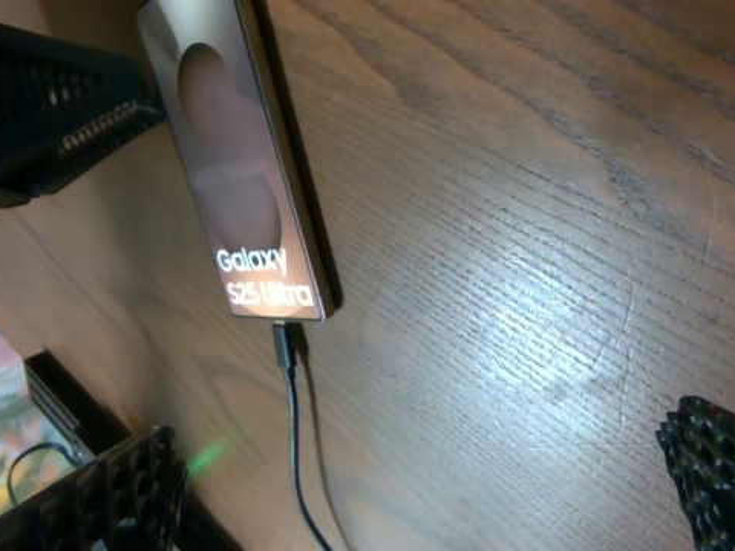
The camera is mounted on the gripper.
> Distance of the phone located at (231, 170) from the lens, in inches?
Approximately 9.4 inches
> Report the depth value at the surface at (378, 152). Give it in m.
Approximately 0.194 metres
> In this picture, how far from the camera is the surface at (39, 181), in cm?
Approximately 24.9 centimetres
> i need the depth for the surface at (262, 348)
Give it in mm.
Approximately 289 millimetres
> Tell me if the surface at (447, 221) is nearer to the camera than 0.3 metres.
Yes
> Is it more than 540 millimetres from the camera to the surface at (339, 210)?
No
